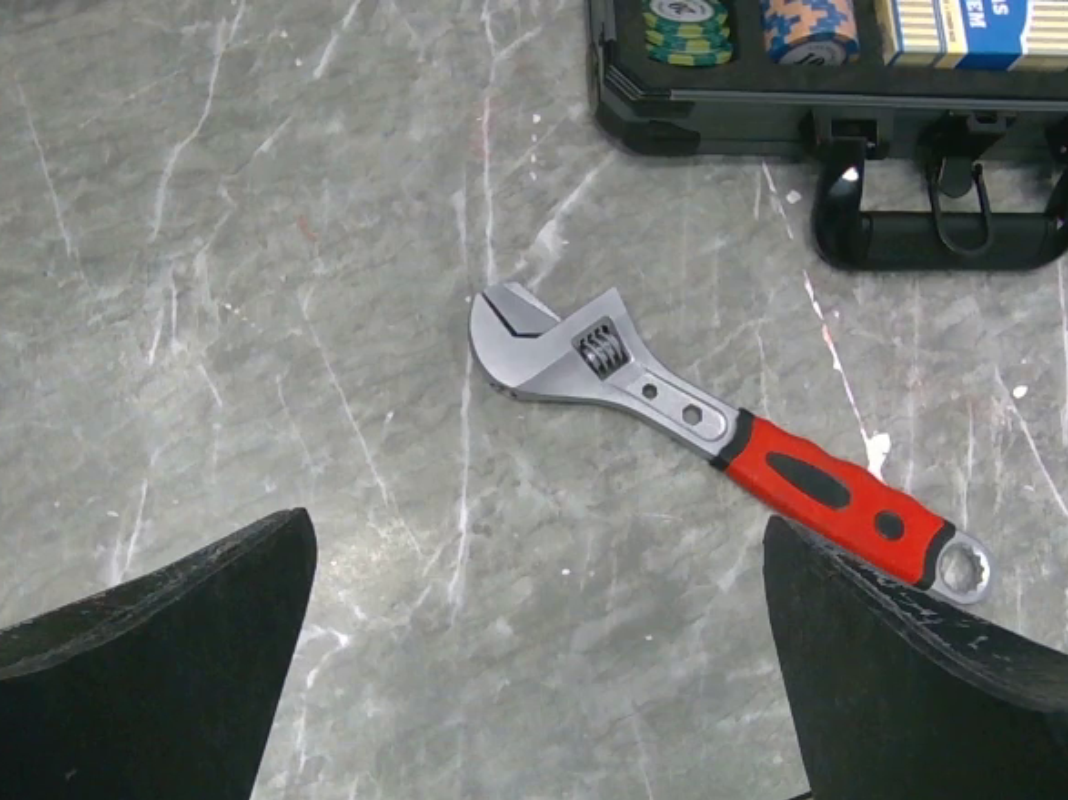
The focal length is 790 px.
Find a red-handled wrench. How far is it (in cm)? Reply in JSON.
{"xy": [577, 359], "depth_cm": 33.3}
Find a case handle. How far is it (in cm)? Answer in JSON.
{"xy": [866, 240], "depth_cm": 35.3}
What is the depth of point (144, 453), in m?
0.318
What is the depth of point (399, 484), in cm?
32.8
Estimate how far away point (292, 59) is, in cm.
35.7
